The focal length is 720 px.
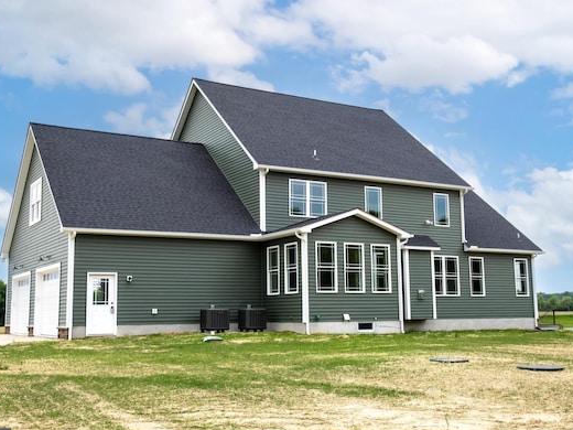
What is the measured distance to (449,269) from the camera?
2947 centimetres

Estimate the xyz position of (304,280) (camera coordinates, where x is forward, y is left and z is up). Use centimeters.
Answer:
(2294, -58, -209)

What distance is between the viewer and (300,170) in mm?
25677

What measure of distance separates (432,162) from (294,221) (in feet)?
26.6

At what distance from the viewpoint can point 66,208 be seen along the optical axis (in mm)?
22371

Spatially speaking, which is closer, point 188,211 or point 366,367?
point 366,367

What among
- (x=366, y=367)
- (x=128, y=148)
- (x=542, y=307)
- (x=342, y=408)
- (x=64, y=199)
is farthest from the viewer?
(x=542, y=307)

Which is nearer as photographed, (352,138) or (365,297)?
(365,297)

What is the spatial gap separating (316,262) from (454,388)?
1357cm

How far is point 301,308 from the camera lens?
23066 millimetres

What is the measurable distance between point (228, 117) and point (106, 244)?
7.74m

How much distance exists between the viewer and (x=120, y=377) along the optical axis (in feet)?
37.7

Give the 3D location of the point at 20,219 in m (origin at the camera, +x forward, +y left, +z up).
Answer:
(29.20, 10.77, -0.20)

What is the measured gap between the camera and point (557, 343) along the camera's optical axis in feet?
63.9

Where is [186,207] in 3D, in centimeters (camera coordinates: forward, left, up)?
(2483, 343, 25)

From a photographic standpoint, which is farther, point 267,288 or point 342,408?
point 267,288

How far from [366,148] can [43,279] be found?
13.4 metres

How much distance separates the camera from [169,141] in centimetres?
2874

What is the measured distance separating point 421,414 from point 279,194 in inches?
716

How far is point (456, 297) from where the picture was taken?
96.3 feet

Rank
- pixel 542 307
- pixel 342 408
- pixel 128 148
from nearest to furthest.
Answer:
pixel 342 408 → pixel 128 148 → pixel 542 307

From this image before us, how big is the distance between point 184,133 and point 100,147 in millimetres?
5688

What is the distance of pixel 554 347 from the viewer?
58.2 ft
